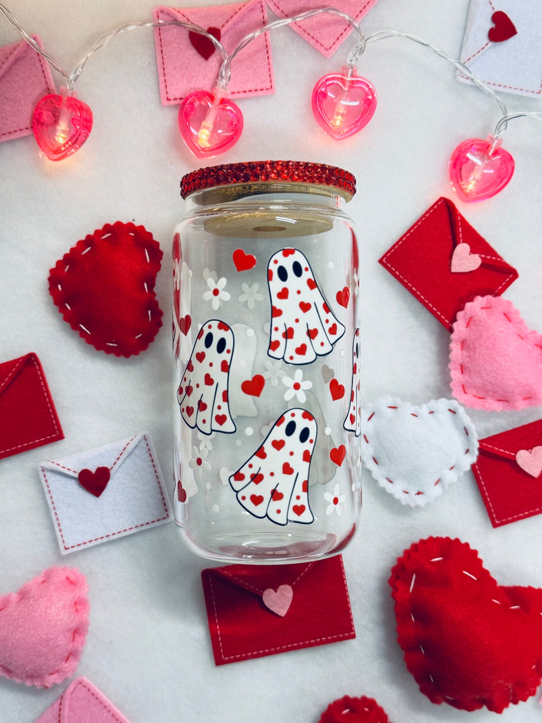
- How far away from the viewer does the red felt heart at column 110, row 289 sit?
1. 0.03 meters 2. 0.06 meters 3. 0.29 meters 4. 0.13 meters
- 3.
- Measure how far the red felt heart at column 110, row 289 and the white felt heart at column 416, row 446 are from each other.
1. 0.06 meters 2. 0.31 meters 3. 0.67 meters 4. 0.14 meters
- 4.
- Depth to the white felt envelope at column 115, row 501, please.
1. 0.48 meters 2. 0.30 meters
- 2.
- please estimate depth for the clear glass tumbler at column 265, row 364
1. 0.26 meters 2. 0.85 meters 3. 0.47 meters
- 1.
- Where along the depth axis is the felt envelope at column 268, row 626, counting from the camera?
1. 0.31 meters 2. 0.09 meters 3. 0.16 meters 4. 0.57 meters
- 1.
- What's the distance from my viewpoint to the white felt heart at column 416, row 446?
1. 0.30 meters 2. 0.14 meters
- 1.
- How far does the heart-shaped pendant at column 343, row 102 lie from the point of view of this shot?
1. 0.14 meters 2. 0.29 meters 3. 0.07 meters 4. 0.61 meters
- 2.
